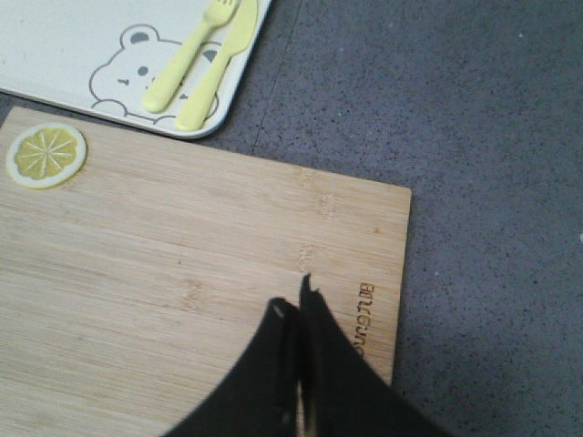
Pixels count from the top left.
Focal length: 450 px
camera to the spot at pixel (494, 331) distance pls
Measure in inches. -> approx. 12.8in
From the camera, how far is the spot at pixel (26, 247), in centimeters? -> approx. 32.1cm
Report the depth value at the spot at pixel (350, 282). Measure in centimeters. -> approx. 31.9cm
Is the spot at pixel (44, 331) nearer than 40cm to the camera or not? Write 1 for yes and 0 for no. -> 1
